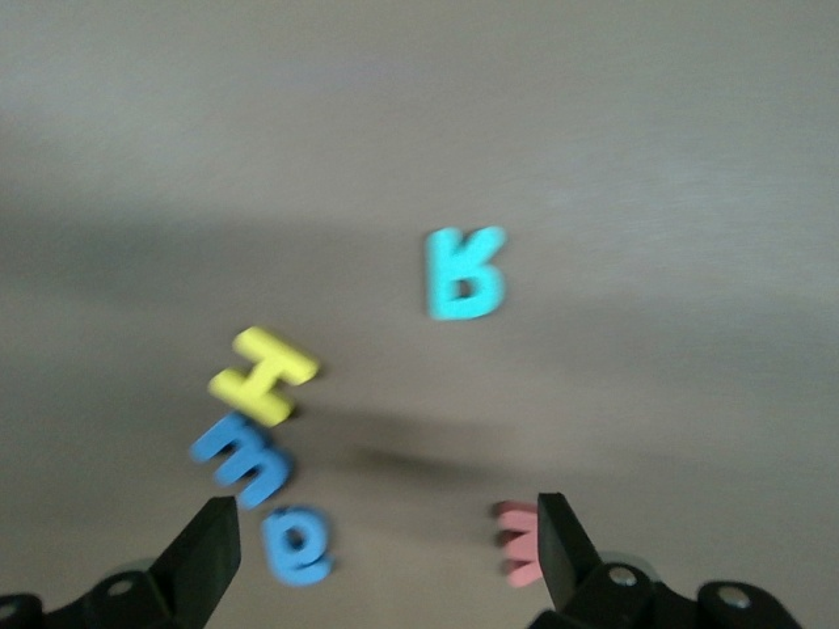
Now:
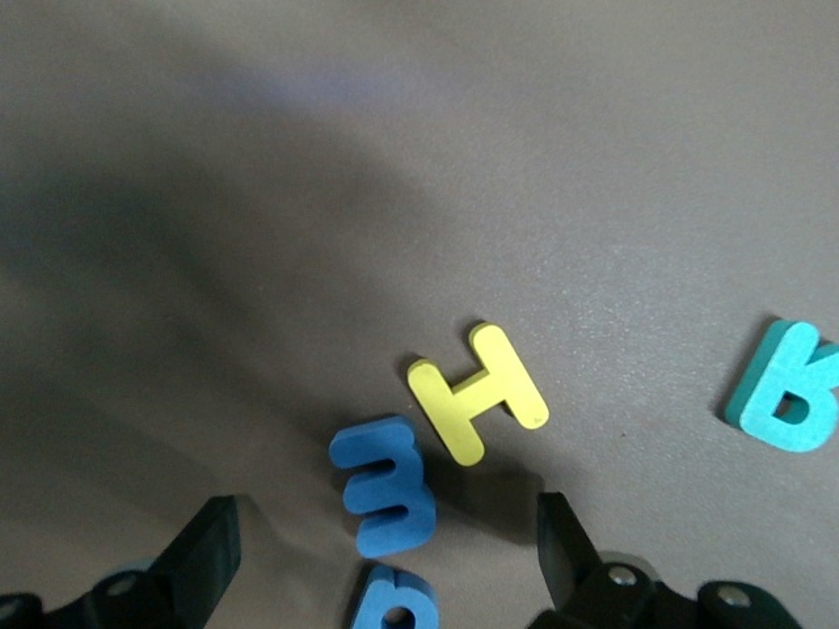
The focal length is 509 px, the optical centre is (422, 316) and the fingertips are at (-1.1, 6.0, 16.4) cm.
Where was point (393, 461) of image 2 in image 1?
[243, 439]
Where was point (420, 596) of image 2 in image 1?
[303, 515]
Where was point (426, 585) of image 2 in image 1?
[307, 506]
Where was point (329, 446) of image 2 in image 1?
[191, 449]
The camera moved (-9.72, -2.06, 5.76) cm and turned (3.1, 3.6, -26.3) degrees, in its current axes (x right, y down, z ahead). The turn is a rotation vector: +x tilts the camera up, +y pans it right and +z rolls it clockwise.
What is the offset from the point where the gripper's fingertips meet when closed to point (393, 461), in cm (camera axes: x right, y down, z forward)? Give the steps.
Match in image 1: (243, 439)
Lens distortion: small
With the camera's turn undone = (243, 439) rotated by (-3.1, -3.6, 26.3) degrees = (161, 368)
Parallax in x = 161 - 393 = -232 px
Pixels from centre = 161 - 422 = -261 px
Depth = (focal length × move right - pixels from centre × move ahead) / parallax = (509 × (-9.72) - (-261) × 5.76) / (-232) = (-4947.48 - (-1503.36)) / (-232) = -3444.12 / (-232) = 14.8 cm
Right of the camera = (x - centre x) × depth / focal length = (393 - 422) × 14.8 / 509 = -0.8 cm
Down from the camera = (y - centre y) × depth / focal length = (461 - 316) × 14.8 / 509 = 4.2 cm
From the fingertips = (right, down, depth) - fingertips = (-0.8, 4.2, 14.8) - (-1.1, 6.0, 16.4) = (0.3, -1.8, -1.6) cm
Would the fingertips close on that exact spot? no
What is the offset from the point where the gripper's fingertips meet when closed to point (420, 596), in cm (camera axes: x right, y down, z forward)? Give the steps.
Match in image 1: (303, 515)
Lens distortion: small
With the camera's turn undone = (303, 515) rotated by (-3.1, -3.6, 26.3) degrees = (181, 467)
Parallax in x = 181 - 420 = -239 px
Pixels from centre = 181 - 422 = -241 px
Depth = (focal length × move right - pixels from centre × move ahead) / parallax = (509 × (-9.72) - (-241) × 5.76) / (-239) = (-4947.48 - (-1388.16)) / (-239) = -3559.32 / (-239) = 14.9 cm
Right of the camera = (x - centre x) × depth / focal length = (420 - 422) × 14.9 / 509 = -0.1 cm
Down from the camera = (y - centre y) × depth / focal length = (596 - 316) × 14.9 / 509 = 8.2 cm
From the fingertips = (right, down, depth) - fingertips = (-0.1, 8.2, 14.9) - (-1.1, 6.0, 16.4) = (1.0, 2.2, -1.5) cm
Would the fingertips close on that exact spot? no
